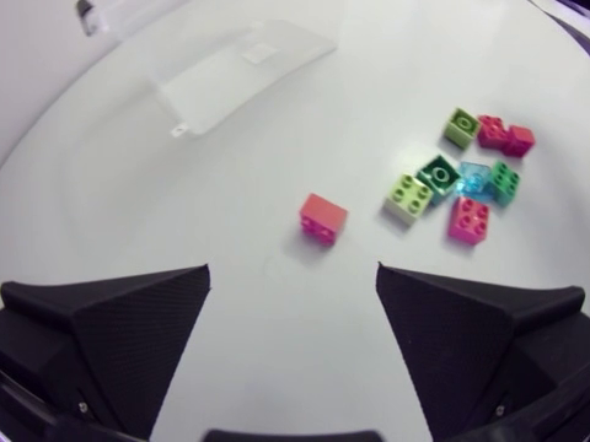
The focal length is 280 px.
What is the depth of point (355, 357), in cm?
18.3
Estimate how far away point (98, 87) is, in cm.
37.9
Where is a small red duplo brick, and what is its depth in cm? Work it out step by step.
Pixel: (323, 216)
Opposite edges: (302, 208), (339, 229)
Size in pixels = sqrt((339 - 302)^2 + (229 - 208)^2) = 43 px
Physical size: about 3.2 cm
Depth = focal length * physical size / size in pixels = 280 * 3.2 / 43 = 20.8 cm
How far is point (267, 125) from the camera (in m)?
0.28
